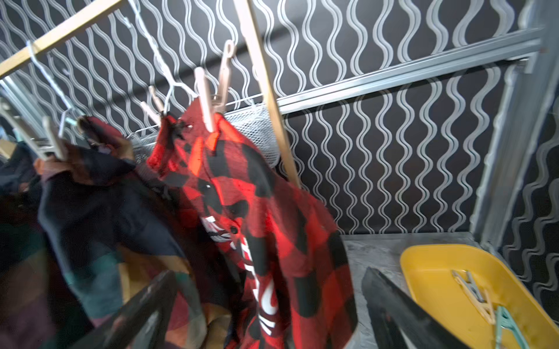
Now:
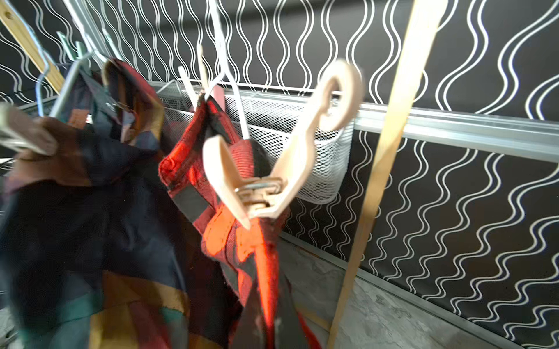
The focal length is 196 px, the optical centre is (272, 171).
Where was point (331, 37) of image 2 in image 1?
[241, 68]
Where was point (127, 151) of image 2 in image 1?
[116, 162]
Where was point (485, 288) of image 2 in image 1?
[405, 197]
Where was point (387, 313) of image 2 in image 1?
[358, 253]
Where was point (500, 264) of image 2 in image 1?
[402, 174]
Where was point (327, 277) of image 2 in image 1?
hidden
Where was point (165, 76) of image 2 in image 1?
hidden
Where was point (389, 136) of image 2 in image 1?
[263, 81]
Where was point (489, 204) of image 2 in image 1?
[373, 135]
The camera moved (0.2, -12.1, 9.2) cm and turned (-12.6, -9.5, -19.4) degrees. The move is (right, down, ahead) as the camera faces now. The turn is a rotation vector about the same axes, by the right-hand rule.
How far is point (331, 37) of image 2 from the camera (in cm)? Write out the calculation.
Same point in image 1: (241, 68)
Lens distortion: small, but non-square pixels can throw off triangulation
Depth by eye ≈ 29.5 cm
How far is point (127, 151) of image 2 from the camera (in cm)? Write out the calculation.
Same point in image 1: (116, 162)
Lens distortion: small
Corrected for the turn = (116, 162) rotated by (12.6, 9.5, 19.4) degrees = (173, 77)
Disparity in y = 77 - 151 = -74 px
Pixels from centre = 77 - 171 = -94 px
Depth = (focal length × move down - pixels from centre × move ahead) / disparity = (196 × (-12.1) - (-94) × 9.2) / (-74) = (-2371.6 - (-864.8)) / (-74) = -1506.8 / (-74) = 20.4 cm
